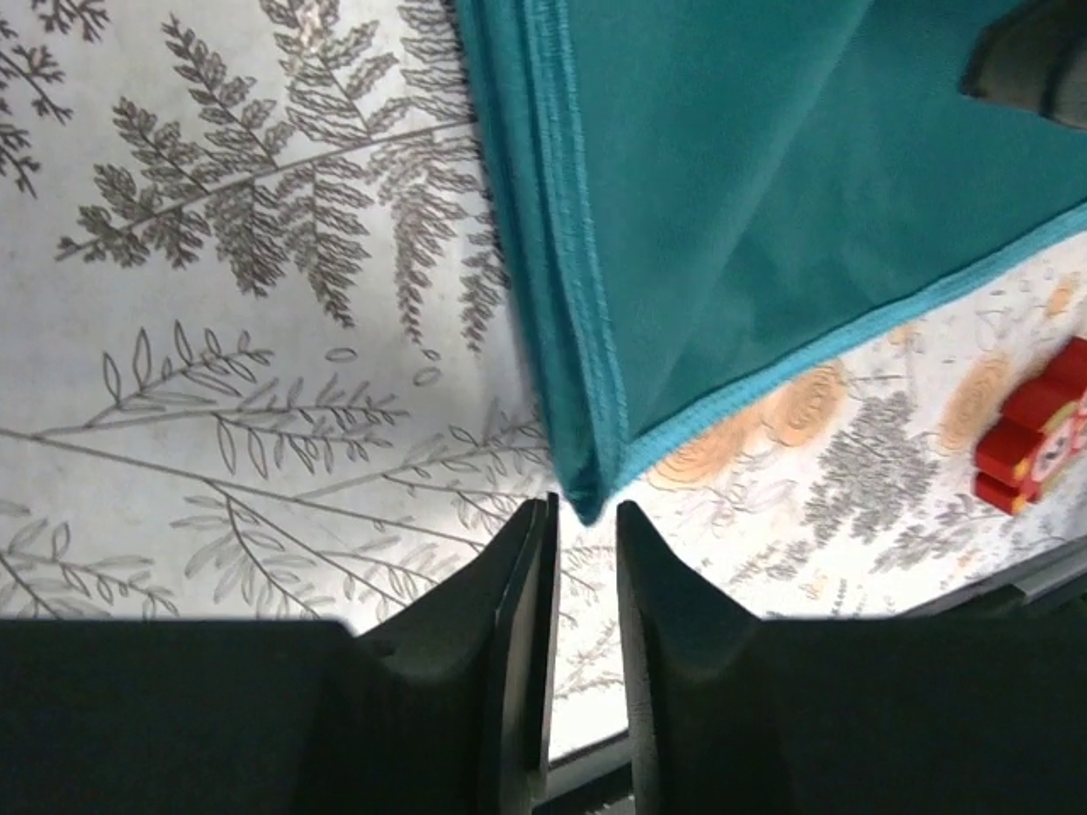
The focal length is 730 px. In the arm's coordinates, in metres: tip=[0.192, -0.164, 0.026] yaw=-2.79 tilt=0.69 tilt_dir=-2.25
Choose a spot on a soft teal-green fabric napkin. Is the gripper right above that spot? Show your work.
Soft teal-green fabric napkin: pixel (766, 194)
Going straight down, the gripper lands at: (551, 479)
Gap right in the picture ~ 0.059 m
Gap up in the picture ~ 0.052 m
Picture right, in the arm's axes = (cos(yaw), sin(yaw)) = (cos(-2.79), sin(-2.79)) = (-0.939, -0.344)
Picture up, in the arm's axes = (-sin(yaw), cos(yaw)) = (0.344, -0.939)
Move = gap right * picture right + gap up * picture up = 0.059 * (-0.939, -0.344) + 0.052 * (0.344, -0.939) = (-0.038, -0.069) m
New position = tip + move = (0.192, -0.164) + (-0.038, -0.069) = (0.154, -0.233) m
Length of the move = sqrt((-0.038)**2 + (-0.069)**2) = 0.079 m
Lined up (within 0.02 m)? 0.079 >= 0.02, so no
